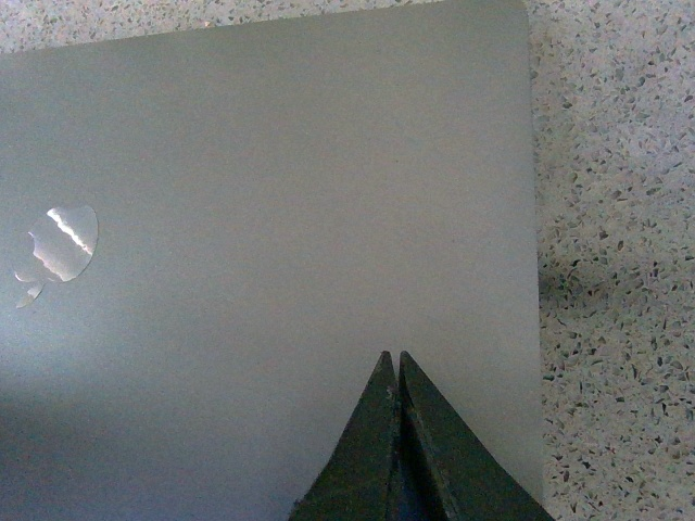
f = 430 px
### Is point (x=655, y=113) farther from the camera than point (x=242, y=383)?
Yes

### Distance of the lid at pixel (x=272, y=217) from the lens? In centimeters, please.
Depth: 12.9 centimeters.

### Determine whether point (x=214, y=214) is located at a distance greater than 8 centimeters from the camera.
Yes

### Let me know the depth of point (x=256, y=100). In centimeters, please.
Maybe 15.4 centimeters.

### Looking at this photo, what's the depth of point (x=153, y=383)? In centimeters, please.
Roughly 11.9 centimeters.

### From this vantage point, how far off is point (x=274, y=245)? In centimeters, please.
That's 12.6 centimeters.

